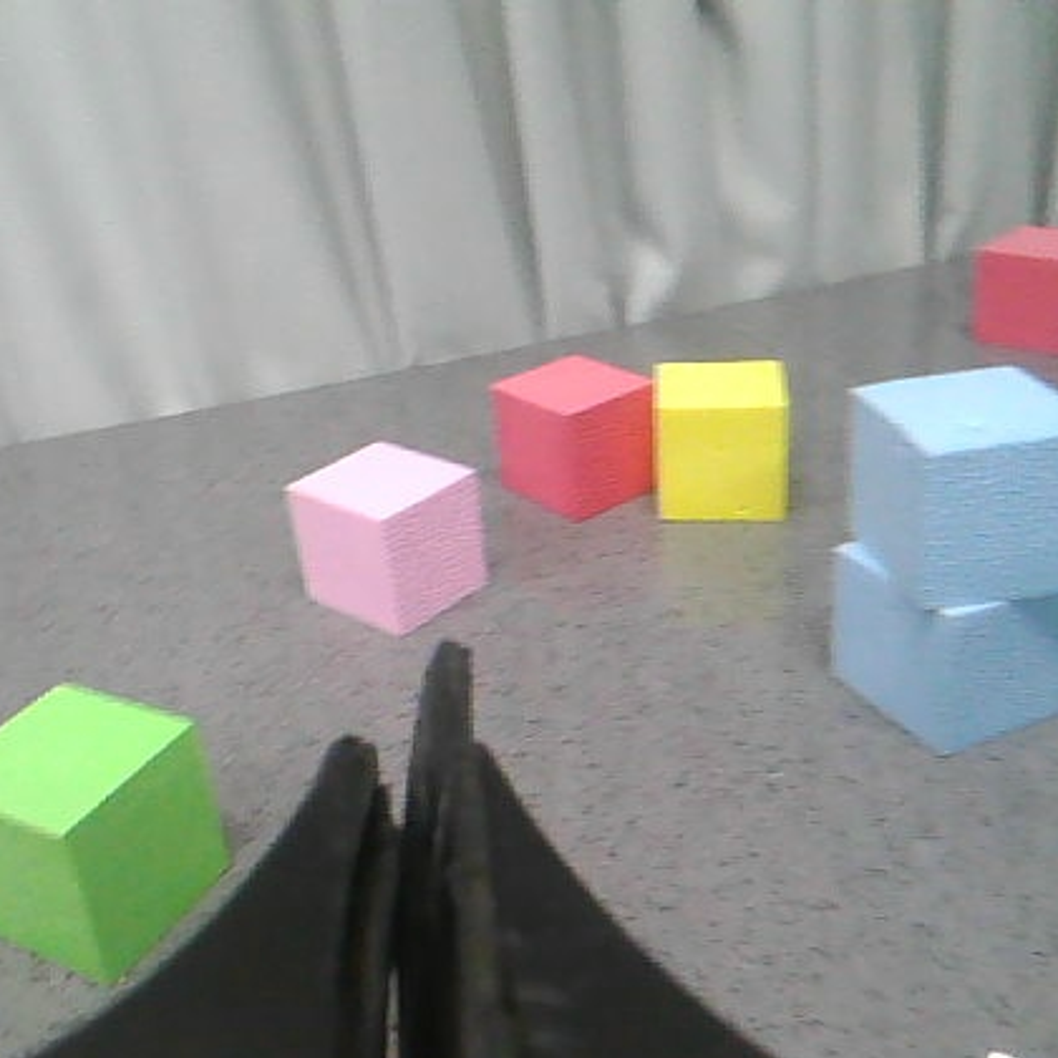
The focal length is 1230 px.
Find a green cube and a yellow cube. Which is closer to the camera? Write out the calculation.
Green cube: at (76, 817), depth ≈ 36.4 cm
Yellow cube: at (719, 409), depth ≈ 58.5 cm
Depths: 36.4 < 58.5
Answer: green cube
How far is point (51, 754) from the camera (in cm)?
39.4
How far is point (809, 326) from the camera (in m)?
0.850
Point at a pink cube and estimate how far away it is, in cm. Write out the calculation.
Pixel: (384, 517)
Edge pixels: (301, 556), (479, 520)
Apparent span = √((479 − 301)² + (556 − 520)²) = 182 px
Physical span ≈ 8.4 cm
Depth = focal length × physical span / apparent span = 1230 × 8.4 / 182 = 56.8 cm
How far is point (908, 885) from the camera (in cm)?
39.0
